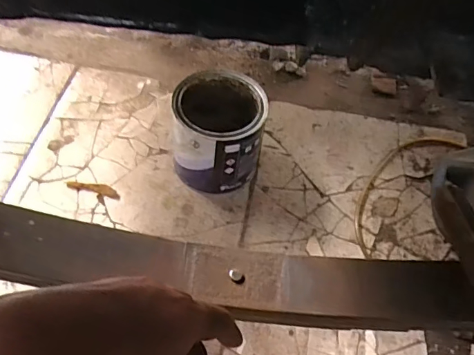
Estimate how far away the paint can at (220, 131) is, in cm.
76.1
